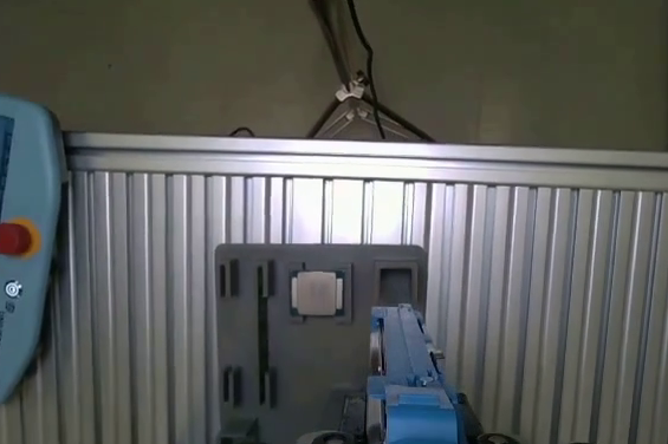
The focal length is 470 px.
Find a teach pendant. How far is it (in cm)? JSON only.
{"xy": [15, 260], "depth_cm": 43.3}
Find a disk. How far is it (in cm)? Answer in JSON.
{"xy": [404, 356], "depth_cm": 17.6}
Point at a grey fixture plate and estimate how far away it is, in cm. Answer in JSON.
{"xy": [246, 344], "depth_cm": 46.8}
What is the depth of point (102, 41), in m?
1.275
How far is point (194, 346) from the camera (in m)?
0.478
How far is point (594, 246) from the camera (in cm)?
45.2
